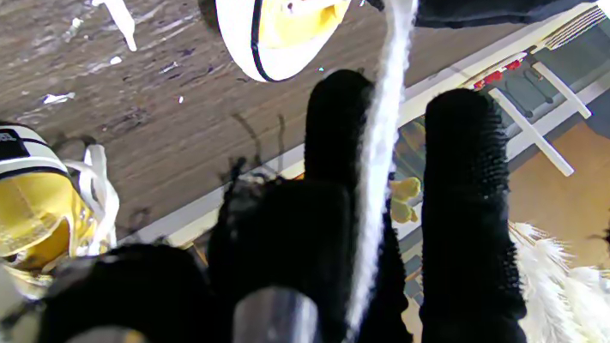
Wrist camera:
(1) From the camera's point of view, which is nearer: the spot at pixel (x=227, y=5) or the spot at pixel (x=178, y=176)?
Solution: The spot at pixel (x=227, y=5)
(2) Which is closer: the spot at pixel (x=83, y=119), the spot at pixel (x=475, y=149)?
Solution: The spot at pixel (x=475, y=149)
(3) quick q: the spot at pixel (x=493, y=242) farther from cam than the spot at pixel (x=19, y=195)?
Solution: No
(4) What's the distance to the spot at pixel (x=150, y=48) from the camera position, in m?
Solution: 0.270m
